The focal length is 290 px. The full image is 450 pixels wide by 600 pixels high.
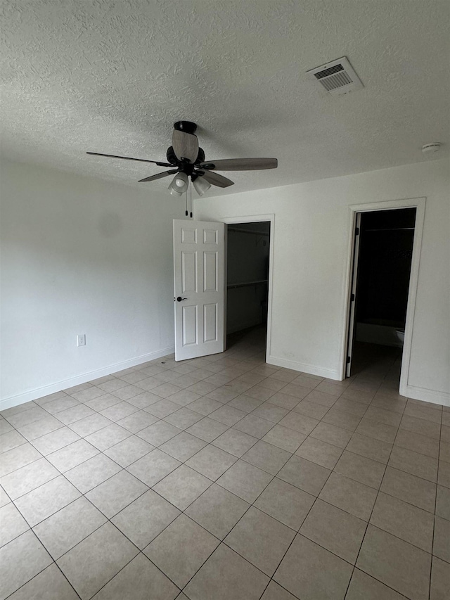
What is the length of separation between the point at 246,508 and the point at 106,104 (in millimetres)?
2696

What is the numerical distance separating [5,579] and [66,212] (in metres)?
3.12

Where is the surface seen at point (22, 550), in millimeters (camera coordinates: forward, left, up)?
(1518, 1065, -1314)

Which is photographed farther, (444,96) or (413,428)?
(413,428)

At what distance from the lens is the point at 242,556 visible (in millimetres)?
1482

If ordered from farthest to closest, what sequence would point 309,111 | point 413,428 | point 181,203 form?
point 181,203
point 413,428
point 309,111

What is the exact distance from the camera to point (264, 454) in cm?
226

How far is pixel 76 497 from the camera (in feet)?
6.10

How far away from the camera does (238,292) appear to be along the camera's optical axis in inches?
238

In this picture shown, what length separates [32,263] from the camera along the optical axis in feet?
10.1

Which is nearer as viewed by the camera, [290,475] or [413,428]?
[290,475]

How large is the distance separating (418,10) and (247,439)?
8.95 ft

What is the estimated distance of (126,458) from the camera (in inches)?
87.3

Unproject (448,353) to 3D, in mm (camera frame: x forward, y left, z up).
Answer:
(2943, -2280, -544)

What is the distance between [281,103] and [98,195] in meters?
2.60

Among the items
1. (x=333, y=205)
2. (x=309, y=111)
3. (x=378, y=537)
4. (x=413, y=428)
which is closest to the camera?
(x=378, y=537)

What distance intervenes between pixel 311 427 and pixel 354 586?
1.31 metres

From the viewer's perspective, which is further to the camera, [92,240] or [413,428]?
[92,240]

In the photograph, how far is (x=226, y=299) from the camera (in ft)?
15.8

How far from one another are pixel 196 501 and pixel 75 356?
243 cm

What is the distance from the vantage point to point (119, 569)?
142 cm

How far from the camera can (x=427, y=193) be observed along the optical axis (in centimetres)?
289

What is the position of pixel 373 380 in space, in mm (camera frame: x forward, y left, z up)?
(3645, -1875, -1010)
